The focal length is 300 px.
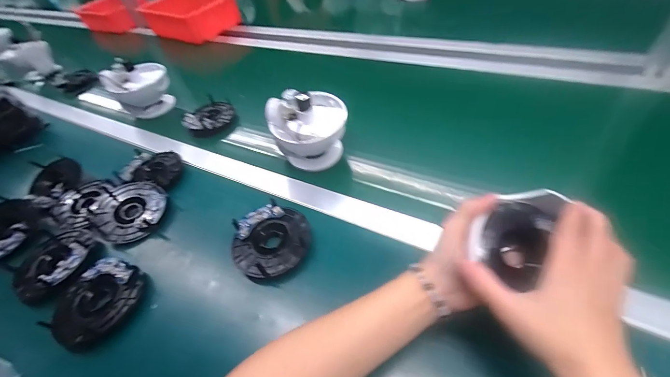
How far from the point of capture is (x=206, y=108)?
640mm

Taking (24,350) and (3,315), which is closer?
(24,350)

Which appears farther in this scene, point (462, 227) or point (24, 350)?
point (24, 350)

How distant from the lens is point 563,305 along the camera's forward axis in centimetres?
21.4

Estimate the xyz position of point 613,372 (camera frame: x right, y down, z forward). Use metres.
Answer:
(0.175, 0.116, 0.188)

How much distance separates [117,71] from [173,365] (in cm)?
58.4

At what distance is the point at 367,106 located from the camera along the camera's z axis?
0.794 m

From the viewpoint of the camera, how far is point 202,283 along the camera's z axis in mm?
385

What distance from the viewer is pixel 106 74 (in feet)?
1.933

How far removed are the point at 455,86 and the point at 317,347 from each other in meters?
0.720

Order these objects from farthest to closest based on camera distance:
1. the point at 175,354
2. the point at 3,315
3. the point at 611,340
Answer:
1. the point at 3,315
2. the point at 175,354
3. the point at 611,340

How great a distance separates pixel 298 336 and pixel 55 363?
0.295 meters

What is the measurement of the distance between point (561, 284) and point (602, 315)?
3.0cm

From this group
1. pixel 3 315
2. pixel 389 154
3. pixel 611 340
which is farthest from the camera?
pixel 389 154

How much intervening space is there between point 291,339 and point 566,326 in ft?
0.660

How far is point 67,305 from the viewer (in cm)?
36.4

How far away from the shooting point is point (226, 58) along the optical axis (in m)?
0.971

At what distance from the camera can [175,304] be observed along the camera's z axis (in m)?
0.366

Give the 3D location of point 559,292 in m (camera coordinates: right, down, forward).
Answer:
(0.164, 0.076, 0.218)

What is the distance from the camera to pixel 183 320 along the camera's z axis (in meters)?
0.353

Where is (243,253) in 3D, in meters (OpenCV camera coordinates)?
(-0.117, 0.083, 0.383)

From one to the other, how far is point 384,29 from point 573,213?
107.8cm

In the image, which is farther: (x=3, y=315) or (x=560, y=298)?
(x=3, y=315)
